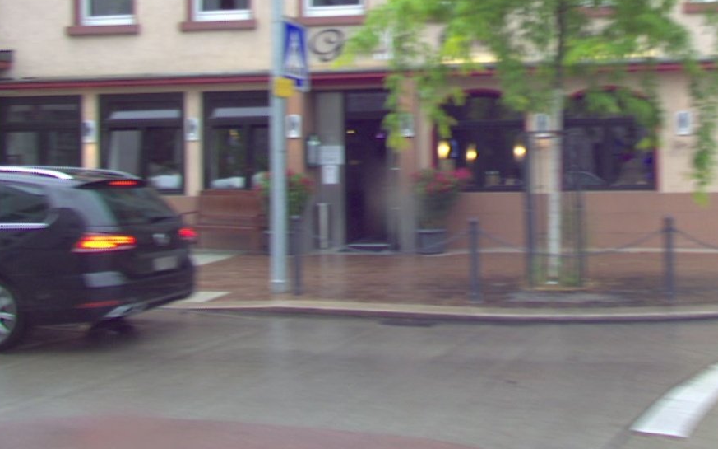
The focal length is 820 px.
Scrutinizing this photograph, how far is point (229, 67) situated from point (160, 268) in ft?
22.9

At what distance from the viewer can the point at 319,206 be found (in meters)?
13.5

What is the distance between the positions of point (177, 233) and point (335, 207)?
6585mm

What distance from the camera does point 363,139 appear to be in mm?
15531

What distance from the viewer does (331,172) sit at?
13.8m

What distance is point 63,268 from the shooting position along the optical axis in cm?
666

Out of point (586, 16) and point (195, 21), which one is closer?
point (586, 16)

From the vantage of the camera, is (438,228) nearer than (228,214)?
Yes

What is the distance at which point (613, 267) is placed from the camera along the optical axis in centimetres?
1029

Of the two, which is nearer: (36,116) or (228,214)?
(228,214)

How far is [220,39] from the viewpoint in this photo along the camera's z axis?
1364cm

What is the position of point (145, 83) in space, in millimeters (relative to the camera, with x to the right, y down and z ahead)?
(-3415, -2240, 13824)

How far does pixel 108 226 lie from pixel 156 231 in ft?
1.69

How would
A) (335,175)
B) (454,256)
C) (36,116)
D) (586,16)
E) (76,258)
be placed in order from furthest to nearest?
(36,116) > (335,175) > (454,256) > (586,16) > (76,258)

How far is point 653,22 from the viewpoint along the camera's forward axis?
8.07 meters

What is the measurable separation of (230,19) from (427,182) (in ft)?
14.3

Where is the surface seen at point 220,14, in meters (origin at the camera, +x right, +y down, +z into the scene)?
(-2.28, -3.40, 13.90)

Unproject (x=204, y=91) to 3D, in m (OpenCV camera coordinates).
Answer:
(-2.46, -2.10, 13.72)

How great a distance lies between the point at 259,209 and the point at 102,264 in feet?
21.9

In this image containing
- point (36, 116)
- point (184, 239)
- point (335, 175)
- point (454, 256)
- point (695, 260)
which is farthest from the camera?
point (36, 116)

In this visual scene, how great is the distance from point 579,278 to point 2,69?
1067 cm

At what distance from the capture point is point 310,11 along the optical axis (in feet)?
44.1

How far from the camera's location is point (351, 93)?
1364 cm
